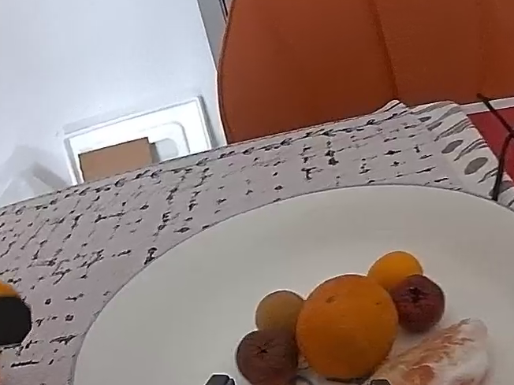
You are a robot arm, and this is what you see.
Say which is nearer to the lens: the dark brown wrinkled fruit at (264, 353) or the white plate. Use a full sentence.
Between the white plate and the dark brown wrinkled fruit at (264, 353), the nearer to the camera turns out to be the dark brown wrinkled fruit.

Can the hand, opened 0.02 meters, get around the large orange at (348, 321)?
no

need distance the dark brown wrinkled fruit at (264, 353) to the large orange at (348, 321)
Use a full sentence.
The direct distance between the dark brown wrinkled fruit at (264, 353) and the large orange at (348, 321) works out to 0.037 meters.

